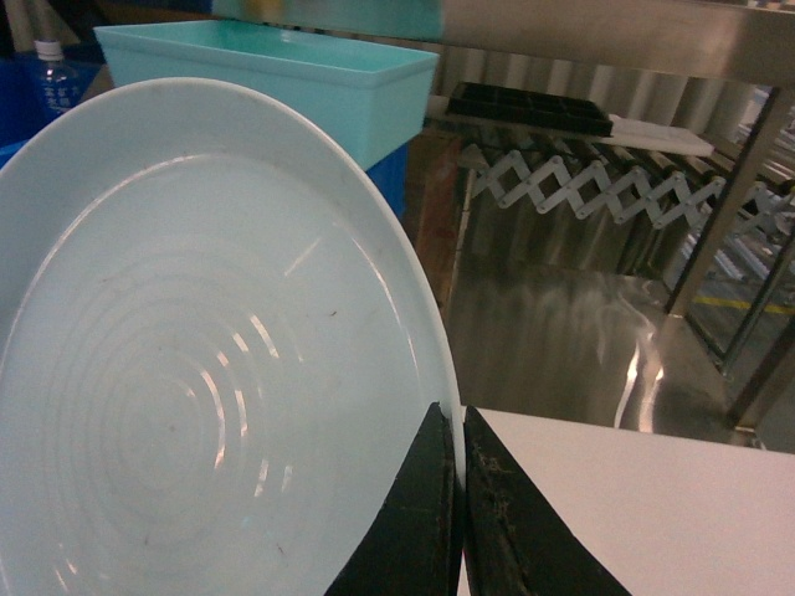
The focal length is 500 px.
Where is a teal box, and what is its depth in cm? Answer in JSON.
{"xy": [363, 90], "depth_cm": 46.6}
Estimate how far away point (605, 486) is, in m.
0.480
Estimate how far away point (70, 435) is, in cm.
14.1
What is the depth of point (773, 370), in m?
0.949
